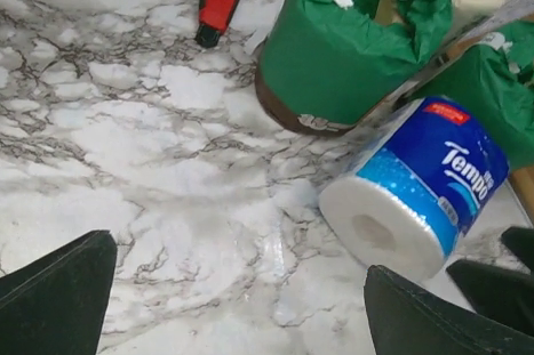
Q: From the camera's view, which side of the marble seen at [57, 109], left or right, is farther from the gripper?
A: Left.
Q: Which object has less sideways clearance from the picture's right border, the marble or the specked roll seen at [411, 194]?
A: The specked roll.
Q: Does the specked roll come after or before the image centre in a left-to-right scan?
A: After.
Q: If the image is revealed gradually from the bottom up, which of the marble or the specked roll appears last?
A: The marble.
